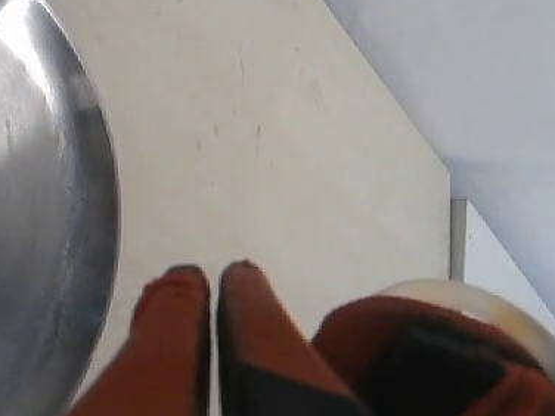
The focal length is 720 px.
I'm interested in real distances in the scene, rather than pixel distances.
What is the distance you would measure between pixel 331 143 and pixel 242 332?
1.948ft

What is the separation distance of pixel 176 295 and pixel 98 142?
30.2 centimetres

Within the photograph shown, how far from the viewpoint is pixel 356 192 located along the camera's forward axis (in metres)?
0.722

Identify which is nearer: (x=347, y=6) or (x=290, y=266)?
(x=290, y=266)

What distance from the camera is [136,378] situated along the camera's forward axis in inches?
3.27

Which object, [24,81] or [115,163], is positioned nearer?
[24,81]

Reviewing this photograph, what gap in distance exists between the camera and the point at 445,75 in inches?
31.01

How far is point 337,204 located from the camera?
2.236 feet

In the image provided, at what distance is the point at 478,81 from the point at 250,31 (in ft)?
1.054

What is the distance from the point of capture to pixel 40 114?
36.5cm

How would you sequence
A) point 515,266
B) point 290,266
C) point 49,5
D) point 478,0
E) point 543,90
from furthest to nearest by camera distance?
point 515,266 > point 543,90 > point 478,0 > point 290,266 > point 49,5

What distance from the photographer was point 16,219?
35.1cm

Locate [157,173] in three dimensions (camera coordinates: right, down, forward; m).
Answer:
(-0.075, -0.021, 0.449)

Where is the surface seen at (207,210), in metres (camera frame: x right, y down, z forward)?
(-0.048, 0.002, 0.495)

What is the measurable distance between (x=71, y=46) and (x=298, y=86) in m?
0.296

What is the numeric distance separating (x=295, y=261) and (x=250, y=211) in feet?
0.252

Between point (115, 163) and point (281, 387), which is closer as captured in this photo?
point (281, 387)

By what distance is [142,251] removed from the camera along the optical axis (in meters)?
0.432

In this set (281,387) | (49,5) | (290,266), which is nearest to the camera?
(281,387)

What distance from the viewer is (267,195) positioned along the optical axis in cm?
56.9

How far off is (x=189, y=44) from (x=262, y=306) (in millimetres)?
412

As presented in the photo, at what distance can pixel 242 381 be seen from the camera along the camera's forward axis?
0.282 ft

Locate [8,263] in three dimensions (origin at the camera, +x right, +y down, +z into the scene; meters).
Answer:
(-0.130, 0.027, 0.346)
